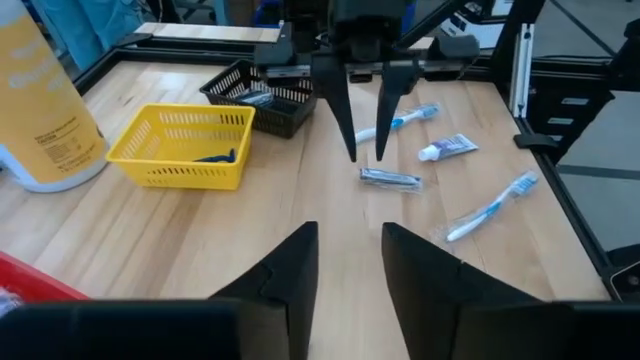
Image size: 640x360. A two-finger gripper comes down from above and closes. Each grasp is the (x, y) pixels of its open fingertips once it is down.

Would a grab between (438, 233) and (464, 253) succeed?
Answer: No

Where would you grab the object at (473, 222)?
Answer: [[483, 198], [506, 215]]

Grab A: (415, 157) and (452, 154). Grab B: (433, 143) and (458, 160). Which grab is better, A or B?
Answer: B

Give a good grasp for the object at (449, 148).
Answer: [[423, 140], [464, 165]]

